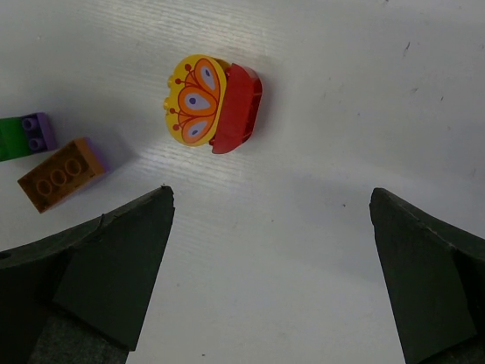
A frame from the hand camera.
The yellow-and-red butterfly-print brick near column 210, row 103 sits 10.9 centimeters from the gripper's fingertips.
